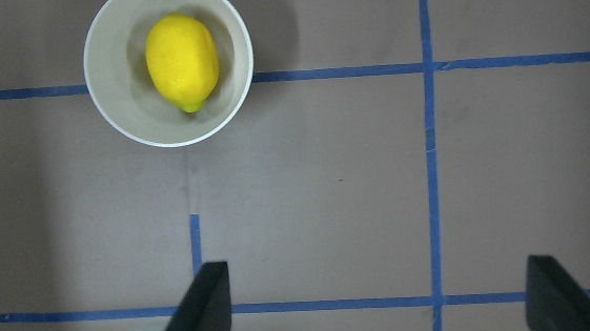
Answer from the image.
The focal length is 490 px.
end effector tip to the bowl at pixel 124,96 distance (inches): 15.0
